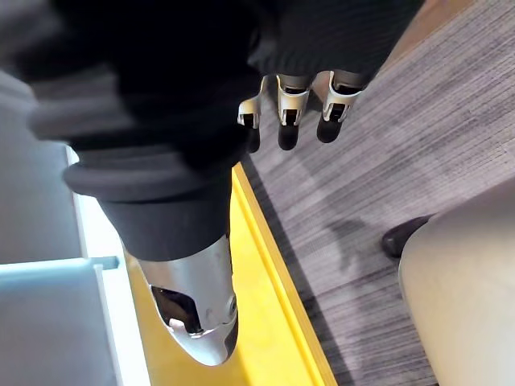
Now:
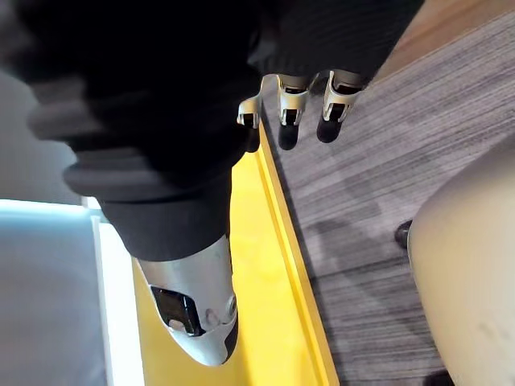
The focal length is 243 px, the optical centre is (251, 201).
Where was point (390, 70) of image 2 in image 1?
hidden
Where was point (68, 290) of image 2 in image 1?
[77, 343]
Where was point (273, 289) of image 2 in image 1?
[268, 318]
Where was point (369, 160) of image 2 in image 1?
[345, 176]
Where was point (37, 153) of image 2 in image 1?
[34, 212]
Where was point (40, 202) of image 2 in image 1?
[41, 259]
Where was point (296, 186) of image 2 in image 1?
[282, 209]
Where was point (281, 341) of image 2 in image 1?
[283, 370]
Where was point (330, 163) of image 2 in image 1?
[310, 183]
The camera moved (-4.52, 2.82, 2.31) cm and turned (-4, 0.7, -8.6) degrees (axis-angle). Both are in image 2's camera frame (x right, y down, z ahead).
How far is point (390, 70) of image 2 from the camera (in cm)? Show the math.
Match in image 1: hidden, so can't triangulate
Estimated depth ≈ 58.3 cm
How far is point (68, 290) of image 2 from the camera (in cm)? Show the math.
Match in image 1: (77, 343)
Lens distortion: small
Corrected for the turn = (77, 343) rotated by (4, -0.7, 8.6) degrees = (61, 296)
Shift in x = 61 − 68 = -7 px, too small to triangulate
Estimated depth ≈ 81.0 cm
